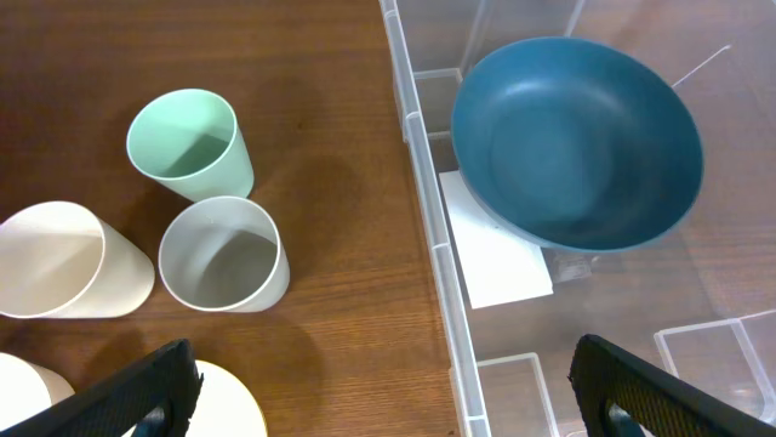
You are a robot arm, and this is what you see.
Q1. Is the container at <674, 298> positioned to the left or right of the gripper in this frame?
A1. right

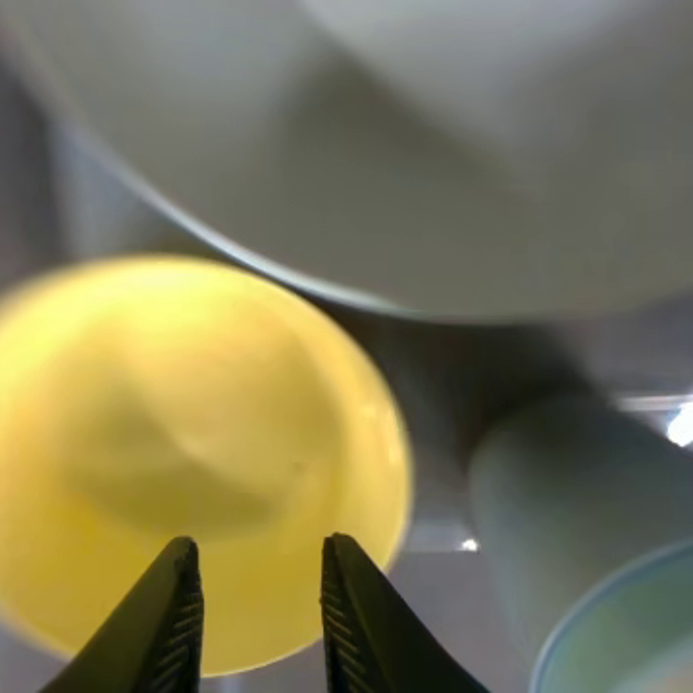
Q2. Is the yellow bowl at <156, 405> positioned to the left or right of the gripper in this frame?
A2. left

